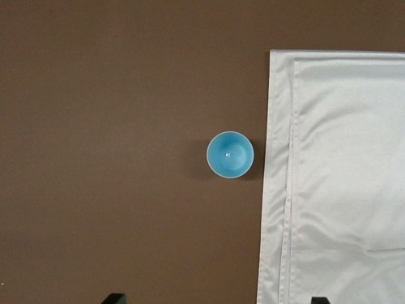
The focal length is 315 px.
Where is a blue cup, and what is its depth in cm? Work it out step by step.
Location: (230, 154)
Opposite edges: (230, 131), (230, 178)
Size in pixels = 178 - 131 = 47 px
True size ≈ 8.3 cm
Depth = focal length * true size / size in pixels = 315 * 8.3 / 47 = 55.6 cm
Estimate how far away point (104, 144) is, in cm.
59.8
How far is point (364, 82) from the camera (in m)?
0.573
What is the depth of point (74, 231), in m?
0.612
